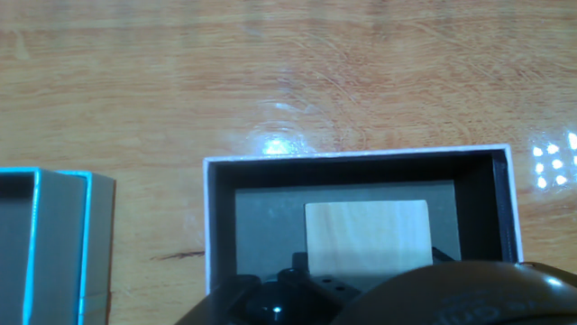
Prompt: I'd like the distance from the camera to the point at (77, 300). Answer in metres.
Response: 0.223 meters

Prompt: The point at (77, 300) is how far from the point at (287, 256) in metres?
Response: 0.120 meters

Prompt: Determine the additional camera distance of the point at (515, 126) over the point at (87, 175). Answer in metres.
Response: 0.042 meters

